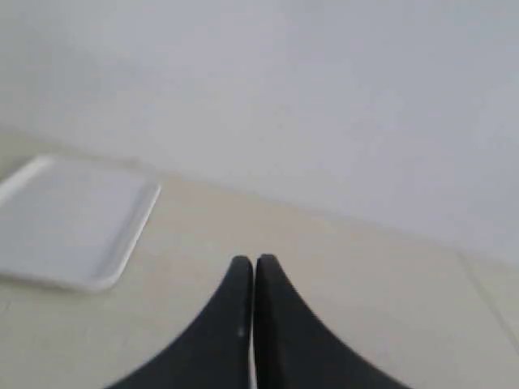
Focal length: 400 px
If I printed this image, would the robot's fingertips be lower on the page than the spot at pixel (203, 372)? No.
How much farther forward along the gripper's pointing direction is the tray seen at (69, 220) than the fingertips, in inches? 12.5 in.
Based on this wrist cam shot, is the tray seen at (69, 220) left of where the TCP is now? Yes.
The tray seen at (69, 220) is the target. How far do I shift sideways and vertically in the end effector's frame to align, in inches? Left: 8.4 in, down: 5.3 in.
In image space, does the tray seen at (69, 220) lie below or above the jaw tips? Above.
